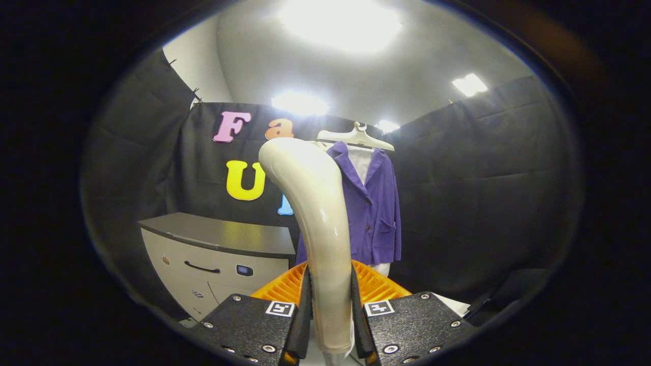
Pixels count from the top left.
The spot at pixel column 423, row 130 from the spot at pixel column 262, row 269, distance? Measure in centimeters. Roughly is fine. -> 137
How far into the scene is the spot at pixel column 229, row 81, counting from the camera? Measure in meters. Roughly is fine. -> 1.72
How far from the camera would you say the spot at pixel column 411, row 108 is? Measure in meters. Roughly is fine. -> 2.57
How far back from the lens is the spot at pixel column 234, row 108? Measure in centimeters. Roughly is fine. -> 104
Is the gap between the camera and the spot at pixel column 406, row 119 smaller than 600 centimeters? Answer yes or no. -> Yes
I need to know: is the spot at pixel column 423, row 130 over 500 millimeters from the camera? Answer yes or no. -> Yes
